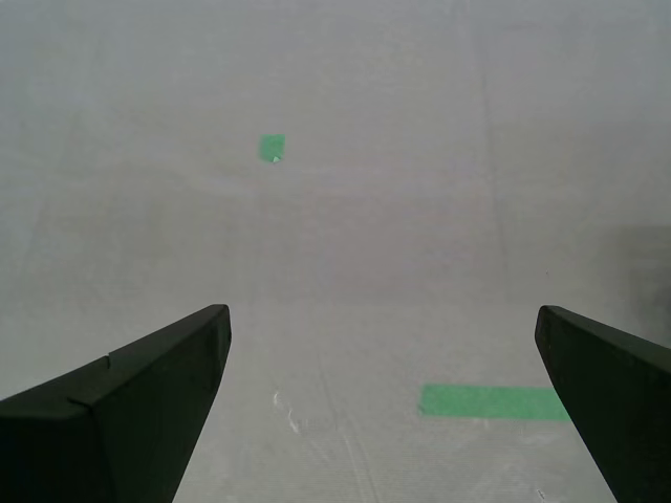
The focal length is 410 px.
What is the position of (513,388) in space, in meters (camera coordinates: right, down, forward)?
(0.106, 0.084, 0.256)

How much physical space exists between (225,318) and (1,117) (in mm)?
370

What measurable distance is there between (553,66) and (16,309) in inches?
18.11

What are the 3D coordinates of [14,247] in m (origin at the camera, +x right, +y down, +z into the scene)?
(-0.239, -0.005, 0.294)

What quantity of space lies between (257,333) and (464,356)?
13.5cm

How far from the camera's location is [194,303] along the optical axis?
278 millimetres

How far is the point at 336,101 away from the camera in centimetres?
34.2

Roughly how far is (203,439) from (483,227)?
23.3 centimetres

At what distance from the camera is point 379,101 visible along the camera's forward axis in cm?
34.2

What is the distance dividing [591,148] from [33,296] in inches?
16.90

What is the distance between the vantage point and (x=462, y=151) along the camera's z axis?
0.322m

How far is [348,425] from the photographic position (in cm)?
24.8

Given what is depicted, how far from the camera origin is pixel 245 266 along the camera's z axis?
28.8 cm

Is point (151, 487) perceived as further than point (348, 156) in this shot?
No

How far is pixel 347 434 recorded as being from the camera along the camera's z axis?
0.809 ft

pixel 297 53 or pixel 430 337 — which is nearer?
pixel 430 337

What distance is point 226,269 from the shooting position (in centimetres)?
28.7

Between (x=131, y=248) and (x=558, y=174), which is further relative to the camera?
(x=558, y=174)

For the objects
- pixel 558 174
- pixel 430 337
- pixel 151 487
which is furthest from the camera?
pixel 558 174

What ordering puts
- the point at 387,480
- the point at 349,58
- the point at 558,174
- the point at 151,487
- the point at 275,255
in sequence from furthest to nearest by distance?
1. the point at 349,58
2. the point at 558,174
3. the point at 275,255
4. the point at 387,480
5. the point at 151,487

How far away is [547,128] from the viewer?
0.331 m

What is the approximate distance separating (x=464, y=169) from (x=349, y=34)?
17.0cm

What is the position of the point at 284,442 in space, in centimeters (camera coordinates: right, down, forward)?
(-3.6, 11.2, 24.5)
